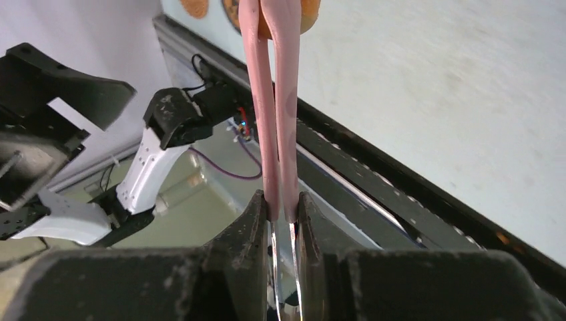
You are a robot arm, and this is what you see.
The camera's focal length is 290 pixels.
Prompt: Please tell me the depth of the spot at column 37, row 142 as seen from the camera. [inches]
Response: About 7.7 in

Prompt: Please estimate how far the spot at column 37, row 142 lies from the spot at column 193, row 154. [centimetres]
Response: About 77.5 cm

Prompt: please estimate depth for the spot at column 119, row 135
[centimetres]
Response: About 74.3 cm

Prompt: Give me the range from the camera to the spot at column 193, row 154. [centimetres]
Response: About 96.0 cm

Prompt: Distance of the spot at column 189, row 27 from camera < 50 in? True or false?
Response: True

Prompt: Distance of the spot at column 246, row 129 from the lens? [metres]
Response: About 0.525 m

